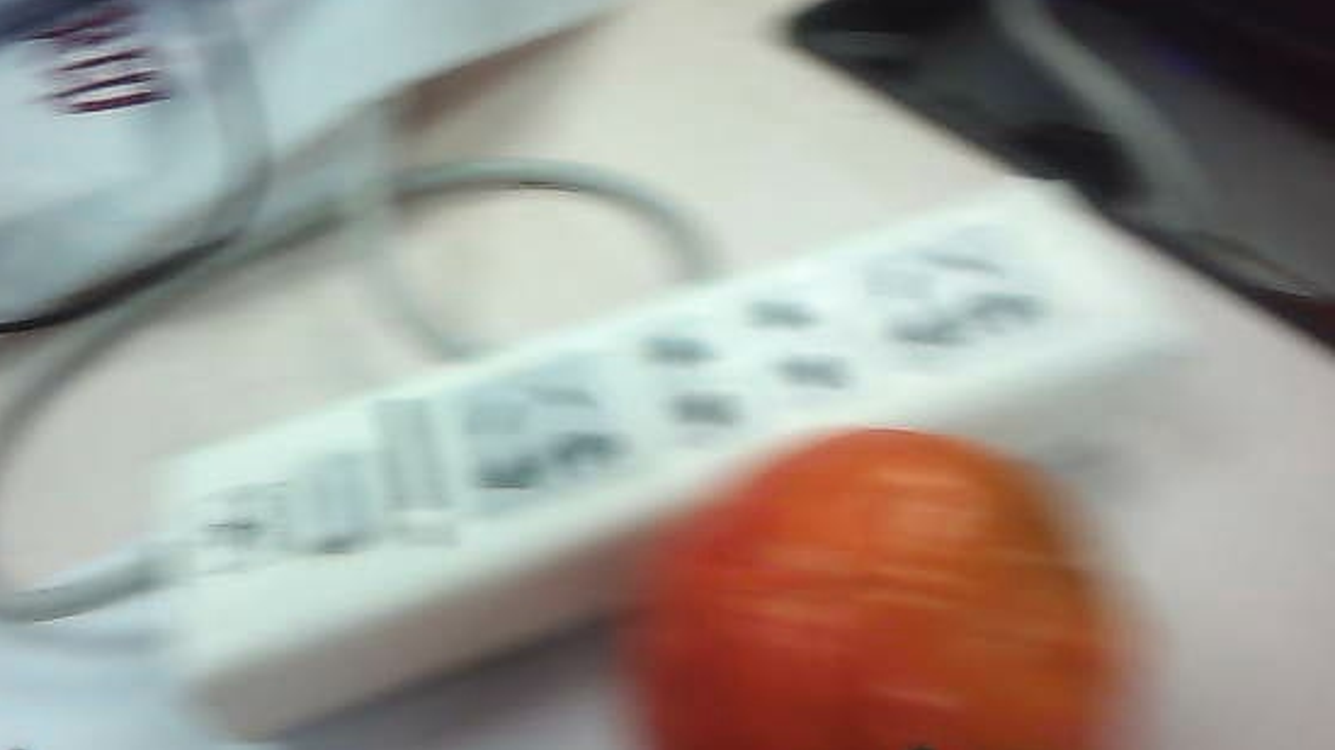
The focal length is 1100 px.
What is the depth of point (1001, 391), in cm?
21.0
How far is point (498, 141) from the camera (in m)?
0.34
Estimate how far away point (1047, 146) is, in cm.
30.3
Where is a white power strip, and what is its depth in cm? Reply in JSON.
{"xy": [634, 435], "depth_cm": 21.4}
